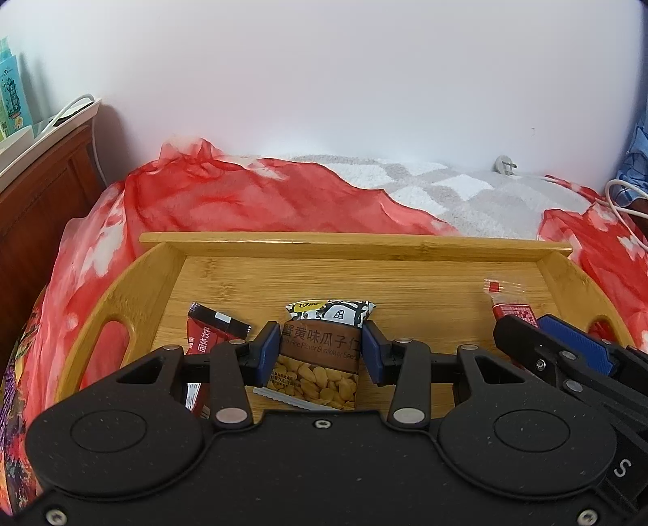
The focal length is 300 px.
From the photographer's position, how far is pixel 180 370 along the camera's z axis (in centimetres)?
8.3

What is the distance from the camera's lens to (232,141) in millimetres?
417

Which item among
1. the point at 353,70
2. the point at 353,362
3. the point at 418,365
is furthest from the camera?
the point at 353,70

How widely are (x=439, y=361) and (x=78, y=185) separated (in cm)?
46.3

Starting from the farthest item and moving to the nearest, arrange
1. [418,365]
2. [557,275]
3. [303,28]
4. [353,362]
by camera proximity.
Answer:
[303,28] > [557,275] > [353,362] > [418,365]

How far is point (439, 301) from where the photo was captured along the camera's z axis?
7.69 inches

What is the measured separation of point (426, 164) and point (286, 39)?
26.5 cm

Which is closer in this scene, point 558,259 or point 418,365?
point 418,365

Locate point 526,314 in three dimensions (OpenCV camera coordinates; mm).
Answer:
(117, 34, 142)

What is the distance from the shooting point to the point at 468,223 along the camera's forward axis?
0.932 ft

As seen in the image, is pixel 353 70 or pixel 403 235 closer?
pixel 403 235

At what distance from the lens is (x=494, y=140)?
39.9cm

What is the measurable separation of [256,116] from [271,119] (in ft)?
0.071

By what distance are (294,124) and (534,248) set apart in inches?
13.47

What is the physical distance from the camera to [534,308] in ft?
0.613

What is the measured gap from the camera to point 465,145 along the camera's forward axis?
410 mm

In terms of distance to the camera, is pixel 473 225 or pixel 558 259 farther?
pixel 473 225

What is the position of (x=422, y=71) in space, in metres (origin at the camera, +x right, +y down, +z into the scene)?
(0.135, -0.249, 0.338)

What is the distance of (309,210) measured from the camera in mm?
291

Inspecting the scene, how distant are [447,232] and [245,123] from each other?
0.314 metres

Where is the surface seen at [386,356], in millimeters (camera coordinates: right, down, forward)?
(23, 37, 104)

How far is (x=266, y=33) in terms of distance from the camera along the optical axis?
1.012 feet

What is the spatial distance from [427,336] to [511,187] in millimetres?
314
